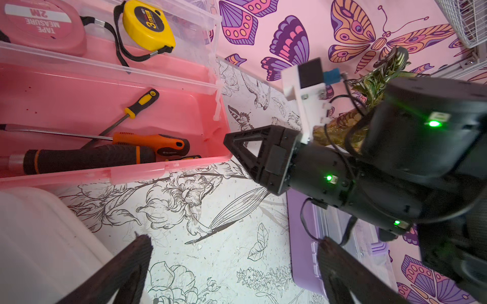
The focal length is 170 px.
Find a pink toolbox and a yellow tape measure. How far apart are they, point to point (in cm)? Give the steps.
Pink toolbox: pixel (66, 93), depth ≈ 22.2 cm
Yellow tape measure: pixel (144, 20), depth ≈ 20.6 cm
Gap across the image ≈ 13.5 cm
Depth gap = 22.2 - 20.6 = 1.6 cm
Distance = √(gap across the image² + depth gap²) = √(13.5² + 1.6²) = 13.6 cm
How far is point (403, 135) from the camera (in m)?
0.12
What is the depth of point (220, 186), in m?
0.31
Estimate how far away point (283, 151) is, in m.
0.17
